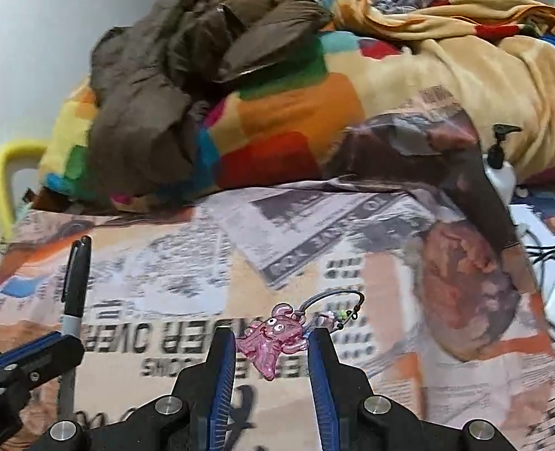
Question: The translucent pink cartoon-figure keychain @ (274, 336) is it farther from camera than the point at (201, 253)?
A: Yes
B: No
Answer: B: No

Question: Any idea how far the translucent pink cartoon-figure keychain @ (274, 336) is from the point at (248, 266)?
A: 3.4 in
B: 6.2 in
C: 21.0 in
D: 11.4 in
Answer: D: 11.4 in

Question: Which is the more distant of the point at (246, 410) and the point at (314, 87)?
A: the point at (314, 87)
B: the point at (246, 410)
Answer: A: the point at (314, 87)

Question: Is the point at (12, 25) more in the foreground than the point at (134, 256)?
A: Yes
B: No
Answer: B: No

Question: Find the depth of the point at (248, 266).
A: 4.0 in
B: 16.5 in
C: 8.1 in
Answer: B: 16.5 in

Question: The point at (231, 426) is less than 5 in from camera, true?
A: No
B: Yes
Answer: A: No

